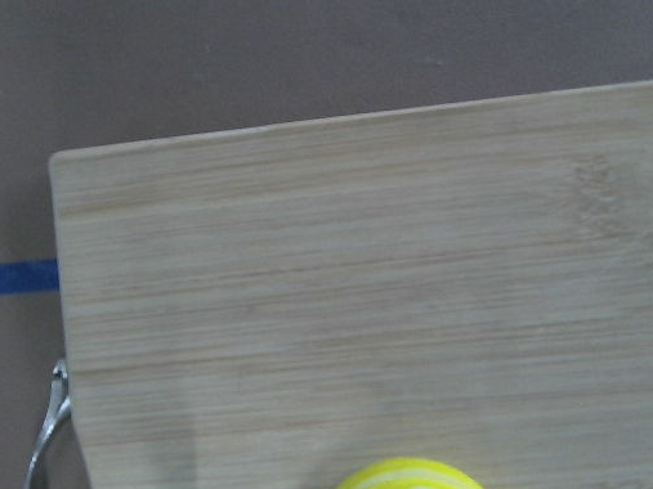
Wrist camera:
the point at <509, 116> depth (from camera) (cm)	17
the point at <14, 216> depth from viewpoint (cm)	20
the point at <208, 221>–the point at <470, 147> distance (cm)	8
the point at <470, 147> camera distance (cm)	18
